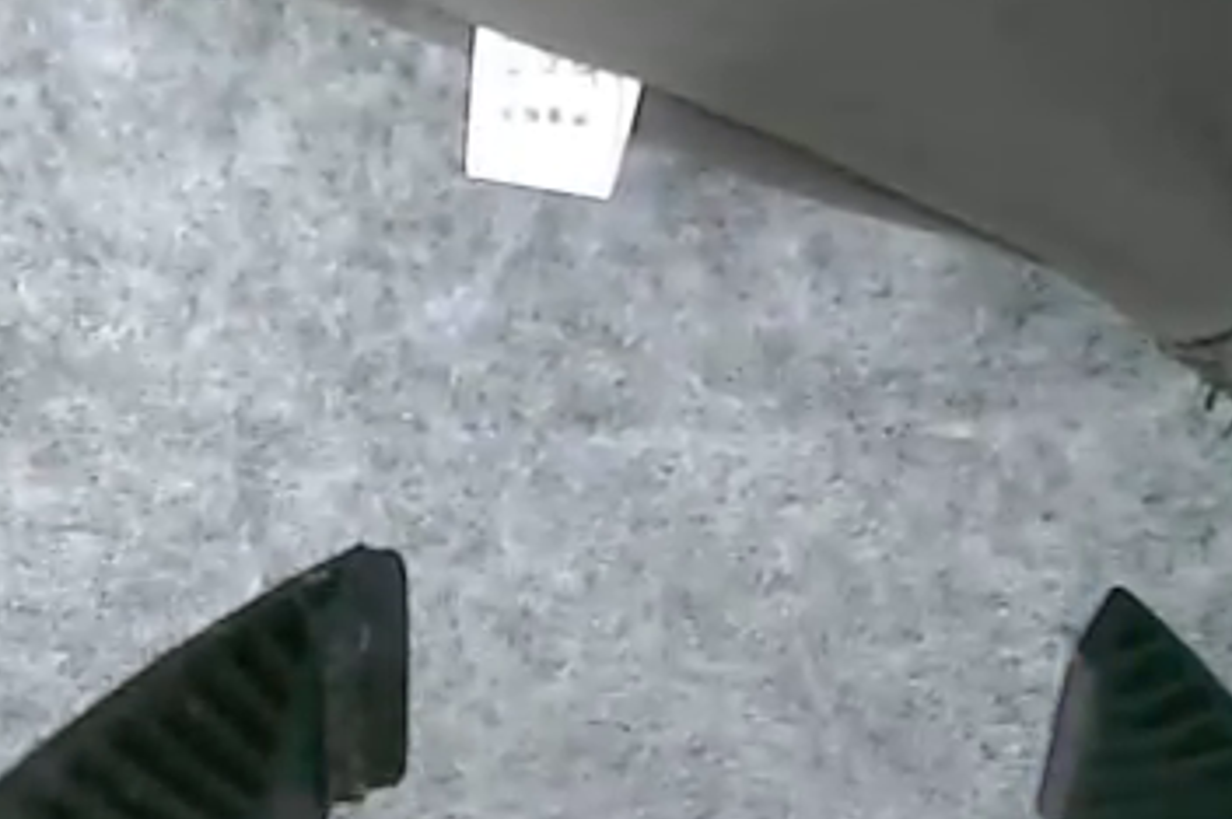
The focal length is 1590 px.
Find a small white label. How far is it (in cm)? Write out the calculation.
Pixel: (551, 110)
Edges: (467, 102), (630, 129)
Size in pixels = sqrt((630 - 467)^2 + (129 - 102)^2) = 165 px
Physical size ≈ 1.6 cm
Distance = focal length * physical size / size in pixels = 1590 * 1.6 / 165 = 15.4 cm
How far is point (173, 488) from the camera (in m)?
0.188
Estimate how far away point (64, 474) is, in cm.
18.8
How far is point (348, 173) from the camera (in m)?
0.168
